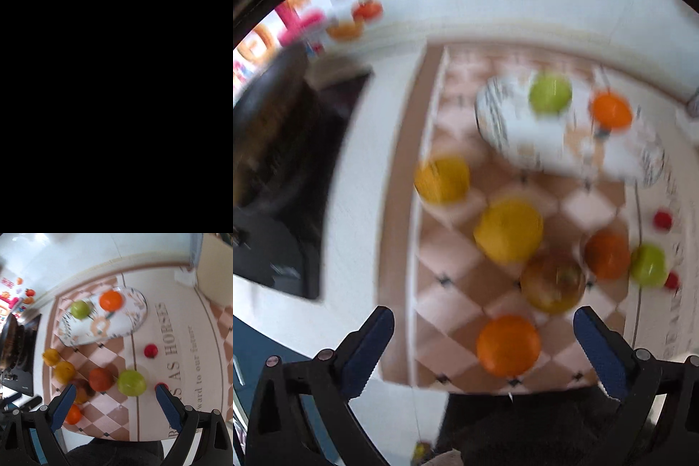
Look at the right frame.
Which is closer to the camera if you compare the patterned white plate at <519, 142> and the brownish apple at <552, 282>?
the brownish apple
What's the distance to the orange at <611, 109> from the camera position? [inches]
7.9 inches
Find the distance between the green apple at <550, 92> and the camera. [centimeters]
20.0 centimeters
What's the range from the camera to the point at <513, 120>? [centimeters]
25.0 centimeters
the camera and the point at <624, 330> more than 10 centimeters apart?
yes
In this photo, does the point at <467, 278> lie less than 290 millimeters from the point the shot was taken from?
yes
